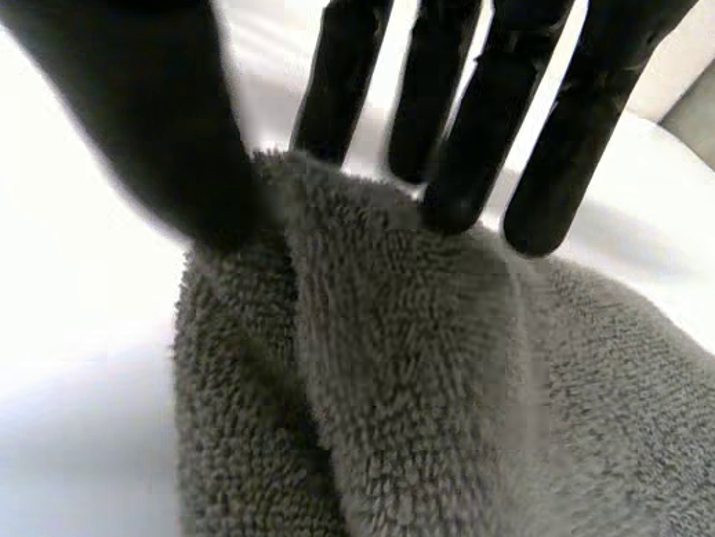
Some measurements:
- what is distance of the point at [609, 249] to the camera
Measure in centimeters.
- I'd estimate 46 centimeters.
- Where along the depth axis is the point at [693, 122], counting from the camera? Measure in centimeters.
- Estimated at 77 centimeters.
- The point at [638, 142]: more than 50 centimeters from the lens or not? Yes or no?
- Yes
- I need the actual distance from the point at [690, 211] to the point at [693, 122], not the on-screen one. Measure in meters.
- It comes to 0.27 meters.
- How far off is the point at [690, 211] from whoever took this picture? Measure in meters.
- Approximately 0.59 meters.
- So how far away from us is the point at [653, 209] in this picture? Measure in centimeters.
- The depth is 55 centimeters.
